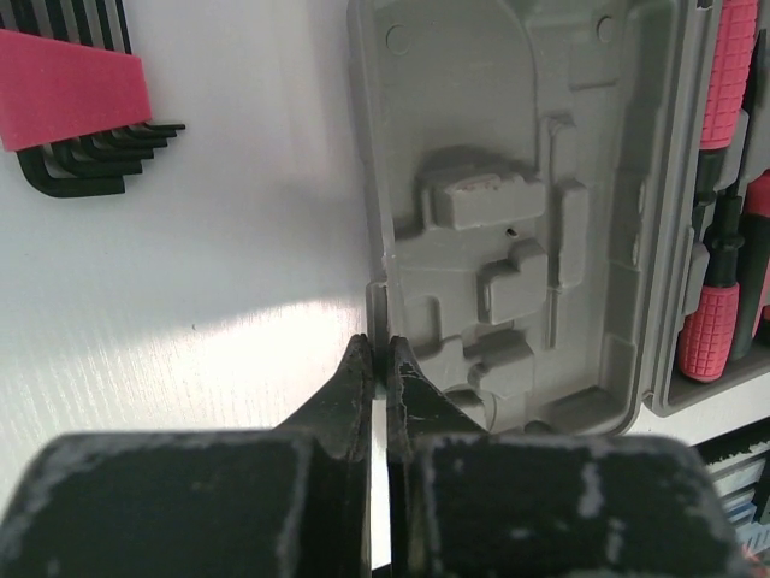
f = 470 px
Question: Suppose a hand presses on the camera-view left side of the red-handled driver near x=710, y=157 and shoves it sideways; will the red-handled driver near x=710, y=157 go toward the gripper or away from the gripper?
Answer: away from the gripper

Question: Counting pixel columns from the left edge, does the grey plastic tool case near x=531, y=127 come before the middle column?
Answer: no

